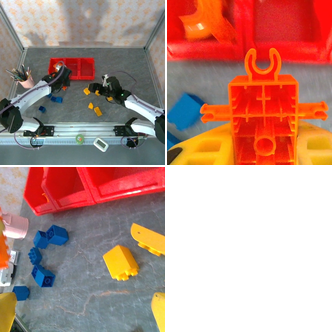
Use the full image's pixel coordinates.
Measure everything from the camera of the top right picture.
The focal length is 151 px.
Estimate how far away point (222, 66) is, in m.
0.246
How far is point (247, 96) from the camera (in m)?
0.079
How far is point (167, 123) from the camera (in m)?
0.226
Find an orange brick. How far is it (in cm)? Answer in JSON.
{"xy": [263, 107], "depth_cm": 6.9}
